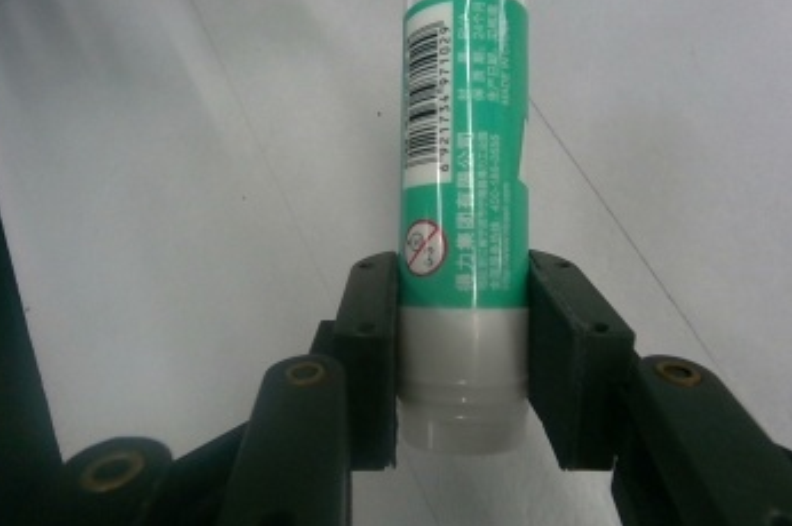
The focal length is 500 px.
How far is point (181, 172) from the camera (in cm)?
18.8
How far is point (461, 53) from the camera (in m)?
0.075
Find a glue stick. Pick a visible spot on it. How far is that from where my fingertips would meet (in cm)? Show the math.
Where the fingertips would meet: at (455, 293), depth ≈ 11.2 cm
Glue stick: at (461, 389), depth ≈ 7.4 cm
Ahead = object depth − fingertip depth = 7.4 − 11.2 = -3.8 cm
Right of the fingertips ≈ -0.2 cm
Down from the fingertips ≈ 1.2 cm
Straight-line distance = √(ahead² + right² + down²) = √((-3.8)² + (-0.2)² + 1.2²) = 4.0 cm
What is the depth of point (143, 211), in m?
0.187
